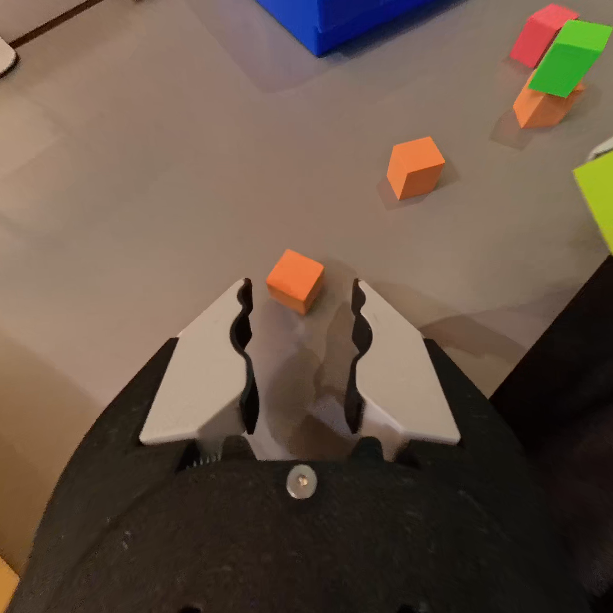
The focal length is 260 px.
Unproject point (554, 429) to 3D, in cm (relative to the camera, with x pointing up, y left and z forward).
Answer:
(-7.2, -14.5, 15.0)

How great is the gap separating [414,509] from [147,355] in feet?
0.56

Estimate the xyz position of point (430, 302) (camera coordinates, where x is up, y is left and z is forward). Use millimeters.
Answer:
(2, -78, 163)

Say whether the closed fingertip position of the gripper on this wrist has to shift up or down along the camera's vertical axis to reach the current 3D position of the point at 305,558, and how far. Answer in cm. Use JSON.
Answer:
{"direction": "down", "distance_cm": 5.5}

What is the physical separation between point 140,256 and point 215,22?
29.0cm

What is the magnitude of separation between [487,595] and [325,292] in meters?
0.14

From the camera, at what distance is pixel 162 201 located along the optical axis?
20.8 centimetres

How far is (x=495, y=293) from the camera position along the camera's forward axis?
161mm

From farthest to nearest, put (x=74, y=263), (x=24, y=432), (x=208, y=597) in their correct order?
(x=74, y=263), (x=24, y=432), (x=208, y=597)

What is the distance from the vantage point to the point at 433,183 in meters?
0.18

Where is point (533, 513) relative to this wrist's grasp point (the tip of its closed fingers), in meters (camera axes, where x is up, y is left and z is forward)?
(-0.054, -0.044, -0.103)

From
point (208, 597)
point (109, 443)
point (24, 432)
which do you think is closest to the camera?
point (208, 597)

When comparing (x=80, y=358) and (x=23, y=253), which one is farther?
(x=23, y=253)

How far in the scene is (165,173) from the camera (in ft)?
0.71

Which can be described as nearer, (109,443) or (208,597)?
(208,597)

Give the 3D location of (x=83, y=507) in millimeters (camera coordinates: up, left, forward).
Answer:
(-39, 43, 50)

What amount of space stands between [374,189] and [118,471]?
208 mm

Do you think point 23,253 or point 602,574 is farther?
point 23,253

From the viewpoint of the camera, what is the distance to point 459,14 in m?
0.25

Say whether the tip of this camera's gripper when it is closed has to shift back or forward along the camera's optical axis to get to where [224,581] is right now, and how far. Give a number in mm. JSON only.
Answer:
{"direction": "back", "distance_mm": 114}

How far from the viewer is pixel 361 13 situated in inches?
8.77

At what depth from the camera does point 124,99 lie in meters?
0.25

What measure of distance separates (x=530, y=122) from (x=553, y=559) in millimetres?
270

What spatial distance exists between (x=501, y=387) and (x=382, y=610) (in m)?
0.16

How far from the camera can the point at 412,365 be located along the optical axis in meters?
0.08

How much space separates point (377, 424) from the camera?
6.8 centimetres

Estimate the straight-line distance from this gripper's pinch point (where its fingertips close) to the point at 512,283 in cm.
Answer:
13.0
